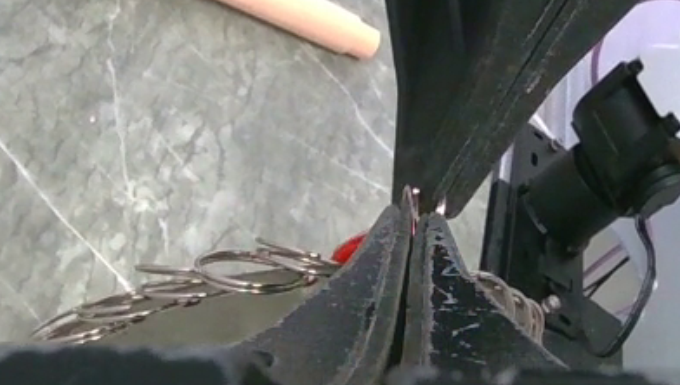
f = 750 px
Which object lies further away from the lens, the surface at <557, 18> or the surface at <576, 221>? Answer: The surface at <576, 221> lies farther out.
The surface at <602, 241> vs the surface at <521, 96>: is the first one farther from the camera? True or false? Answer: True
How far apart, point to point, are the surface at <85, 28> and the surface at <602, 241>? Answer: Approximately 41.6 centimetres.
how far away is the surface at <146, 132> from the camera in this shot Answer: It's about 42.6 centimetres away.
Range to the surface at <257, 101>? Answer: About 48.4 centimetres.
